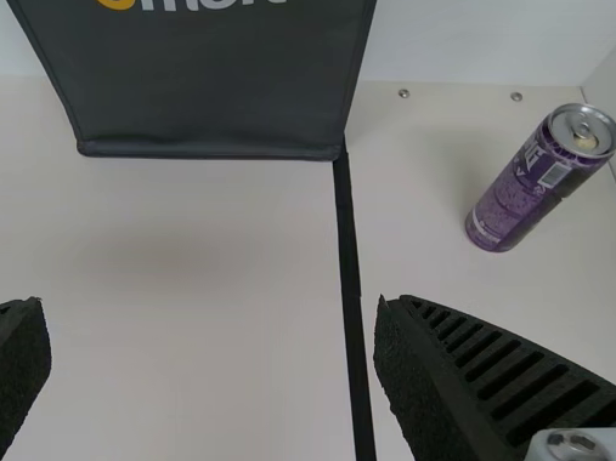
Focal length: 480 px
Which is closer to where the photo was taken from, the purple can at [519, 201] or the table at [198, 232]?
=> the purple can
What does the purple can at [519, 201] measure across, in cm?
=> roughly 5.5 cm
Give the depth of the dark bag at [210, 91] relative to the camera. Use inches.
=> roughly 18.3 in
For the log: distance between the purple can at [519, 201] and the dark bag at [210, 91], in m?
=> roughly 0.304 m
